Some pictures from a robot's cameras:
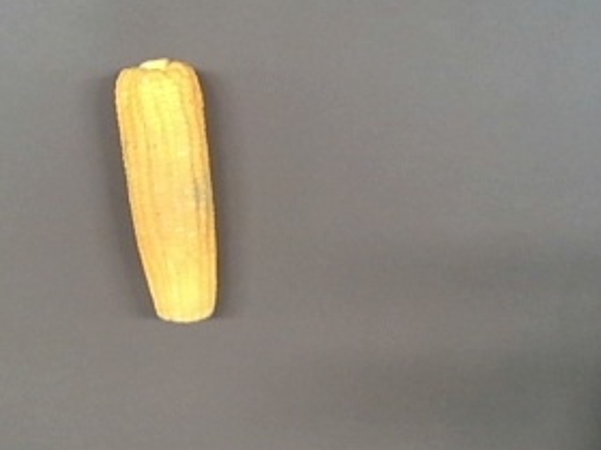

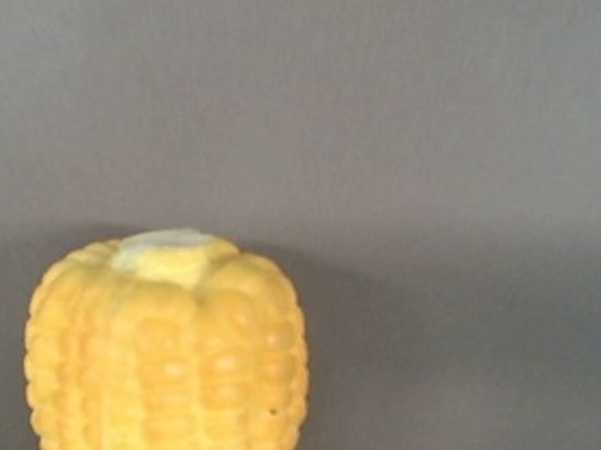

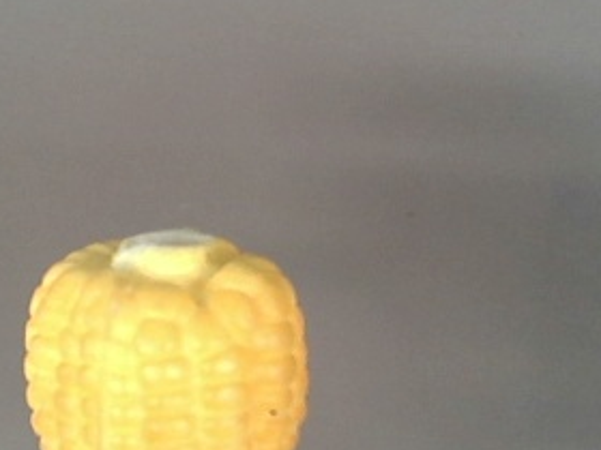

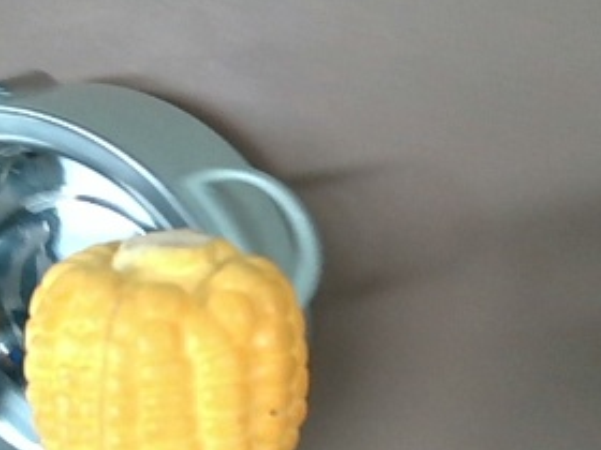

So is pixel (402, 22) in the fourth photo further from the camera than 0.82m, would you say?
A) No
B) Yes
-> A
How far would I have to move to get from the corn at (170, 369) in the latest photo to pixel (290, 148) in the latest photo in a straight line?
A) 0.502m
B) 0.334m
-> B
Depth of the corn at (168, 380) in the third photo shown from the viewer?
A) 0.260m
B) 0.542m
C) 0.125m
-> C
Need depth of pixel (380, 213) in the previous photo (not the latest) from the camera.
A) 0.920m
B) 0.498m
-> B
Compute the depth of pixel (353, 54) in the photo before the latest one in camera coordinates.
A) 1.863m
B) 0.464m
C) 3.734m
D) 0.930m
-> B
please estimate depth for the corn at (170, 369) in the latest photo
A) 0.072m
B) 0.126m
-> B
